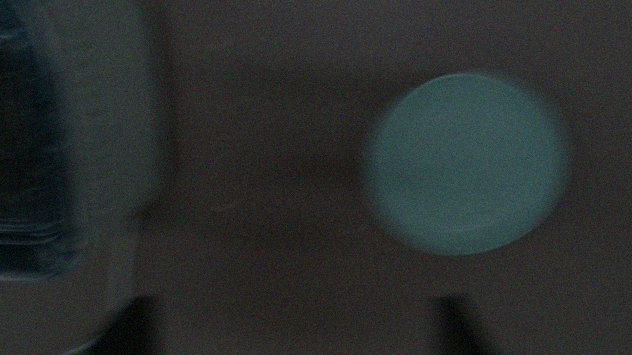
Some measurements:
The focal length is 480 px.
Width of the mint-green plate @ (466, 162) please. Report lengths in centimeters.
around 20 cm
